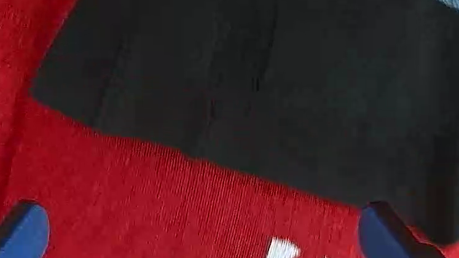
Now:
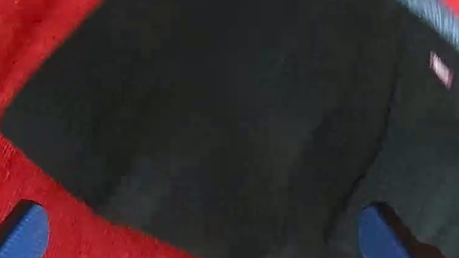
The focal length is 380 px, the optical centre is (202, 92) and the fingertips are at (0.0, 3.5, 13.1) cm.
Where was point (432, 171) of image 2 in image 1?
[350, 49]
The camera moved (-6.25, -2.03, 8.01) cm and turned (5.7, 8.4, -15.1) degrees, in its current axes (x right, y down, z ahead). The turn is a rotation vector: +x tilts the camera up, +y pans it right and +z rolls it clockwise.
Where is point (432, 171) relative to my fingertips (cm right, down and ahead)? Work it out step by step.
Same point in image 1: (350, 49)
Lens distortion: too large to triangulate
Estimated depth ≈ 16.8 cm
Right of the camera ≈ 11.9 cm
Down from the camera ≈ 4.1 cm
Offset = (right, down, depth) - fingertips = (11.9, 4.1, 16.8) - (0.0, 3.5, 13.1) = (11.9, 0.6, 3.7) cm
Between the fingers? no
